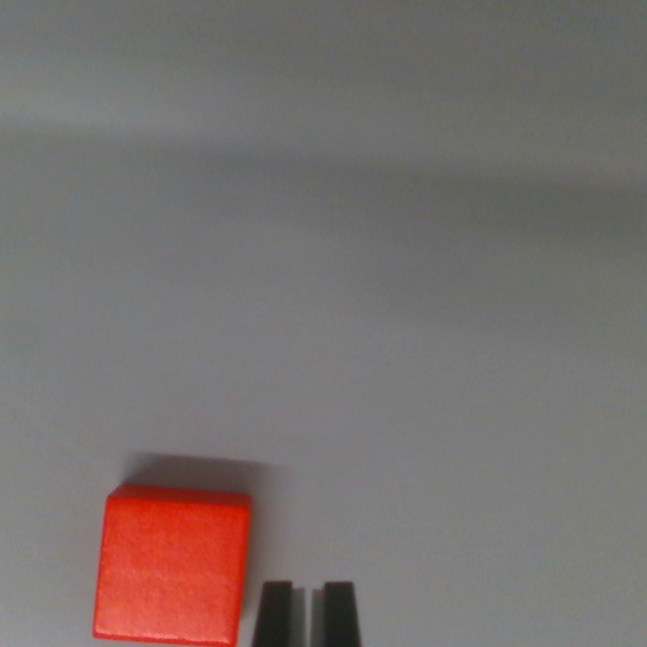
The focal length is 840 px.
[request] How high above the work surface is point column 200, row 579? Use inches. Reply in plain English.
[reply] Its height is 0.8 inches.
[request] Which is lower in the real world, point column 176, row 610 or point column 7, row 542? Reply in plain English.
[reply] Point column 7, row 542 is lower.
